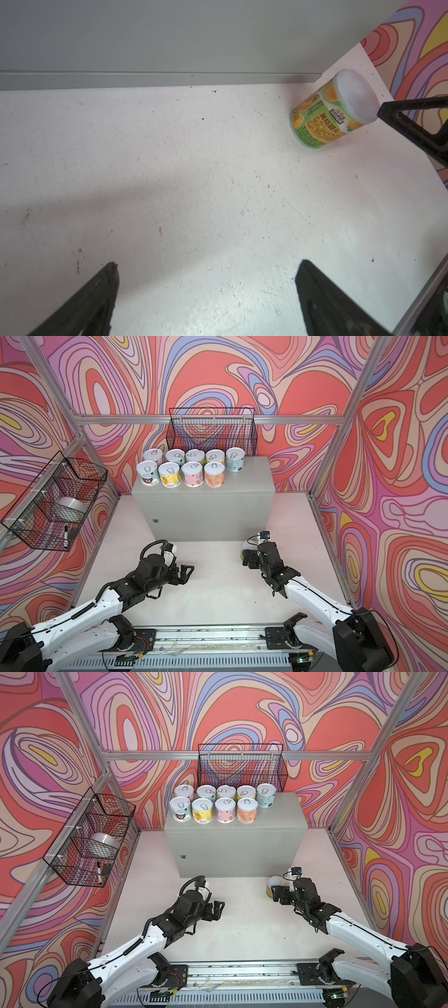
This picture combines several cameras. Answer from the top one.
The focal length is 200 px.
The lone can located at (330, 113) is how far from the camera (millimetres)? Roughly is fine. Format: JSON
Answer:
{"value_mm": 272}
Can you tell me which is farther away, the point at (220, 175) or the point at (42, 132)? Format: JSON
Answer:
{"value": "point at (220, 175)"}
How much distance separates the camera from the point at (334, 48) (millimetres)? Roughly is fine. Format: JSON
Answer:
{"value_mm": 313}
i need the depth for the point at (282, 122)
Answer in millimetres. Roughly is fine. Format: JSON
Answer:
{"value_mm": 318}
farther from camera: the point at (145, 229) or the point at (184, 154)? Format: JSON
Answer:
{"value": "point at (184, 154)"}
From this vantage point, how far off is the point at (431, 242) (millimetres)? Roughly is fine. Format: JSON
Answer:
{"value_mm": 408}
